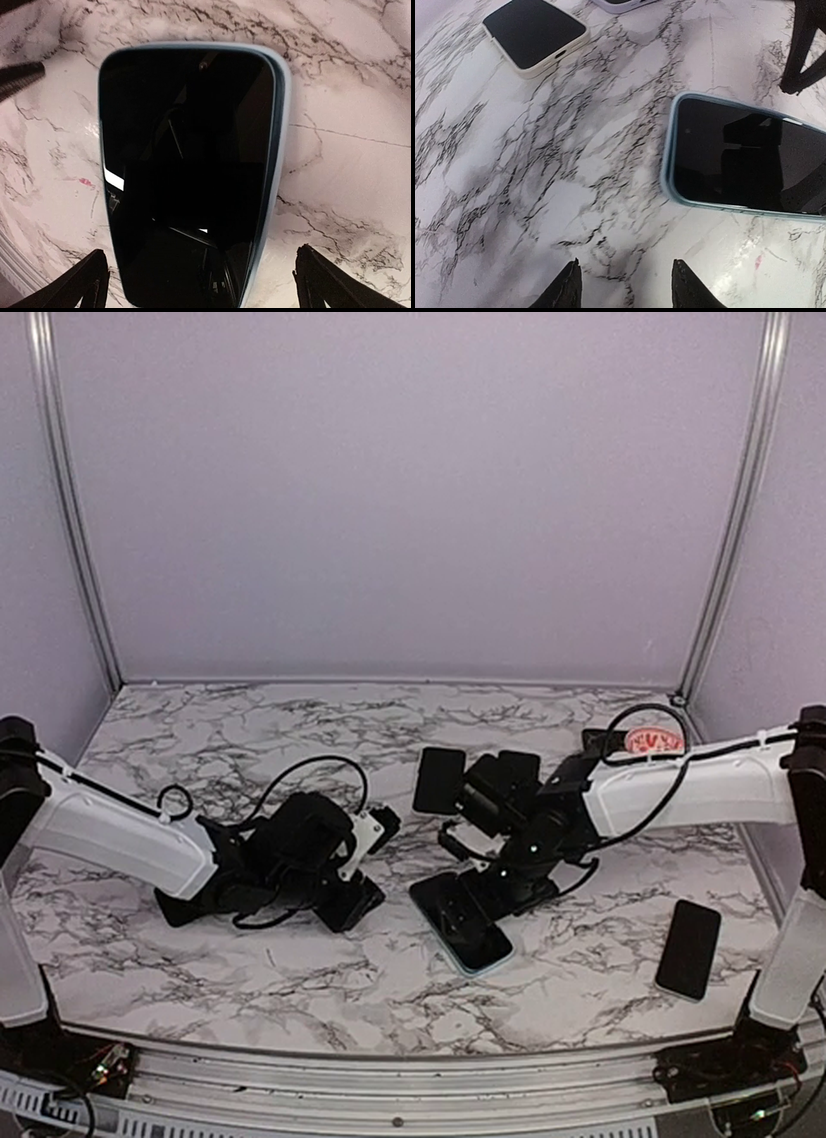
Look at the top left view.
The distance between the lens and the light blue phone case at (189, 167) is 9 cm.
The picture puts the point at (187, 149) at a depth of 9 cm.
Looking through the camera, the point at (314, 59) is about 8 cm away.
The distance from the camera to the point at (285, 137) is 9 cm.
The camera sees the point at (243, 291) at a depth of 11 cm.
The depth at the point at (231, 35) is 9 cm.
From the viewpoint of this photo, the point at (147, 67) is 8 cm away.
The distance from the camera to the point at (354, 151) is 9 cm.
